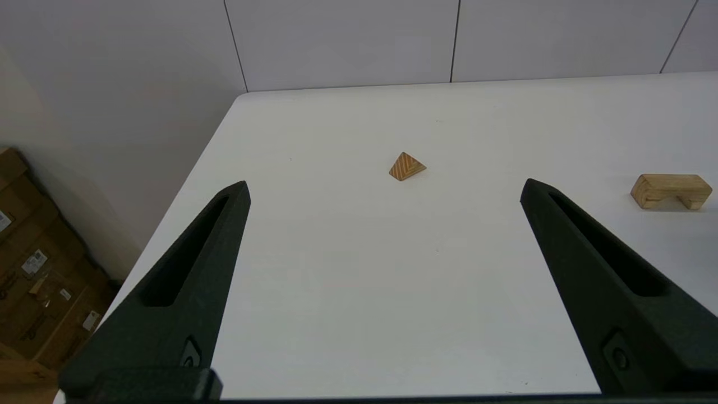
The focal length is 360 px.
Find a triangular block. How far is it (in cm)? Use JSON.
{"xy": [407, 166], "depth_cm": 47.0}
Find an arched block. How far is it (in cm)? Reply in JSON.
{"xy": [670, 190], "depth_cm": 38.9}
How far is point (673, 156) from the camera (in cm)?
48.7
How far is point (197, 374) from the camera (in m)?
0.056
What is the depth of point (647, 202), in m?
0.405
